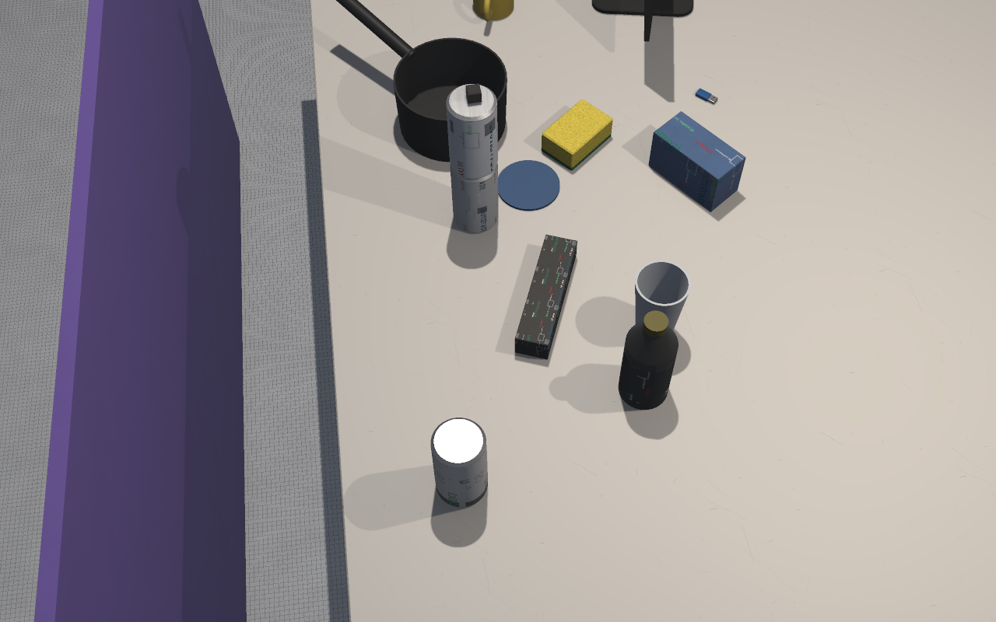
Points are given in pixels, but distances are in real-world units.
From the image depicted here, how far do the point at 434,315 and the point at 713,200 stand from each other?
438 mm

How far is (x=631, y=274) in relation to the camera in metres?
1.636

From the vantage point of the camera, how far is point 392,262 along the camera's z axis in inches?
64.99

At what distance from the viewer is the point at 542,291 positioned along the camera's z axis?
1576 millimetres

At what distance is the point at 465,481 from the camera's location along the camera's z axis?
1378 mm

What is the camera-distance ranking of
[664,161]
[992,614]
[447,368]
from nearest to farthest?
1. [992,614]
2. [447,368]
3. [664,161]

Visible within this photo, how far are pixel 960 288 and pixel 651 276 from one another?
45.4 centimetres

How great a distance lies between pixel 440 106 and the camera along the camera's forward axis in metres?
1.809

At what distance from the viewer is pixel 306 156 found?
275.1 cm

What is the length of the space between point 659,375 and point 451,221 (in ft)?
1.384

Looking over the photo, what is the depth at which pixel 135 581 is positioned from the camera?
1417 millimetres

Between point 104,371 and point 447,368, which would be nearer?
point 104,371

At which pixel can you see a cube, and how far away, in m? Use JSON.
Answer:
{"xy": [473, 93], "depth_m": 1.473}

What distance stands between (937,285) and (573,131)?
565 mm

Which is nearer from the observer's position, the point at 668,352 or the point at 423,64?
the point at 668,352

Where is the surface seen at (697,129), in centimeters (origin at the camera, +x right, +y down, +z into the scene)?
(29.1, -26.5, 168.4)

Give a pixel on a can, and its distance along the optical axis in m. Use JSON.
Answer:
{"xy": [472, 133], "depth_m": 1.494}

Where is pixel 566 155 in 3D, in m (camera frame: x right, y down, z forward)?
(0.101, -0.233, 1.721)

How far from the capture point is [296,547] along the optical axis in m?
2.213
